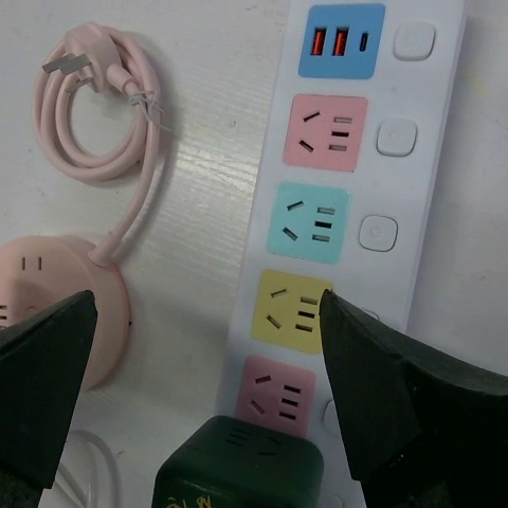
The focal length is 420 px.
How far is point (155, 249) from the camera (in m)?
0.25
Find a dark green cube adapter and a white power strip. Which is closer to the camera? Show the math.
Dark green cube adapter: pixel (236, 465), depth ≈ 15.4 cm
White power strip: pixel (354, 143), depth ≈ 18.5 cm
Compare the depths: 15.4 < 18.5
Closer to the camera: dark green cube adapter
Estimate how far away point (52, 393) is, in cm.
11.3
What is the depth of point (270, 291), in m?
0.20
